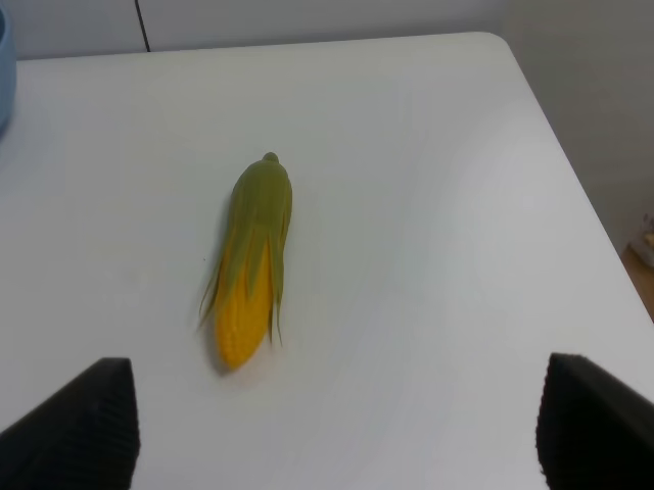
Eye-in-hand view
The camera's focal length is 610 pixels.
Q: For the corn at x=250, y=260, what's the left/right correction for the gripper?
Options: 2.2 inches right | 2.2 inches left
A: 2.2 inches left
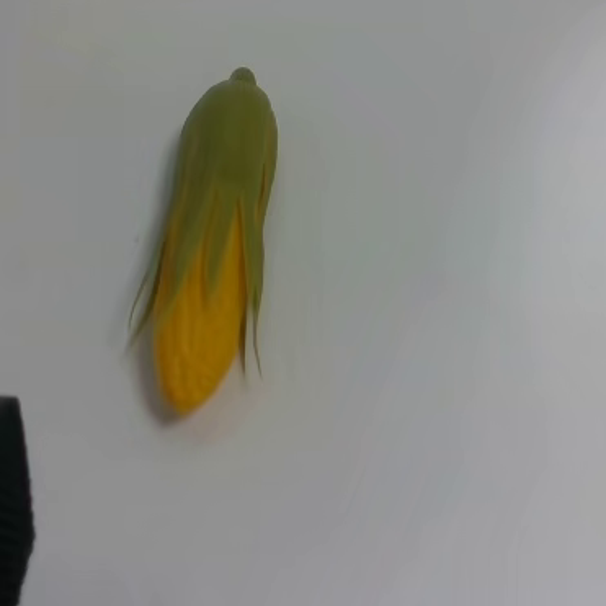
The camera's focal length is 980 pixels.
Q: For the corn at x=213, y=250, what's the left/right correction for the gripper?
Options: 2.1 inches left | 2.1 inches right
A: 2.1 inches left
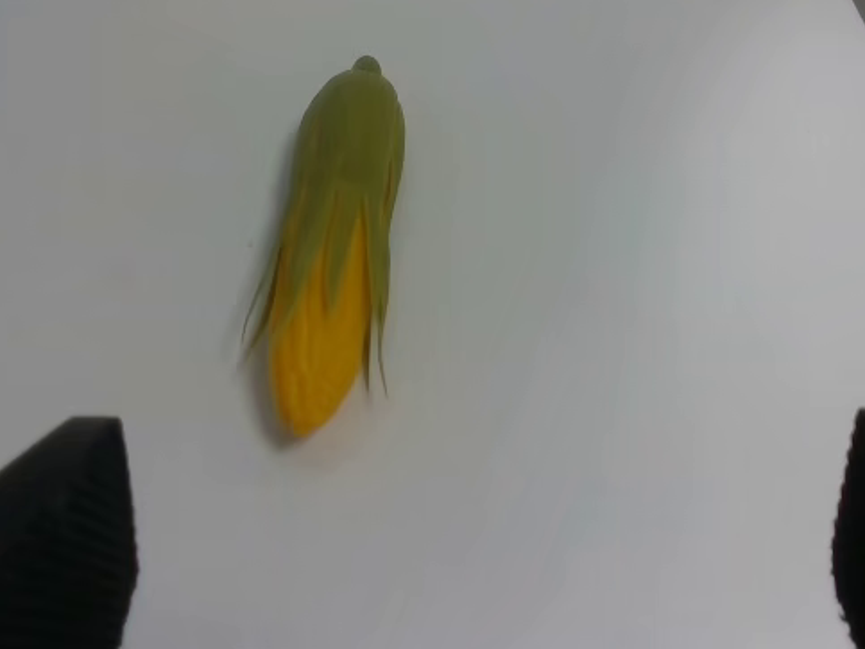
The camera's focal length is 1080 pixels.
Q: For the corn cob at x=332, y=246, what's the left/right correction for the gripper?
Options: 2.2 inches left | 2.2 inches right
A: 2.2 inches left
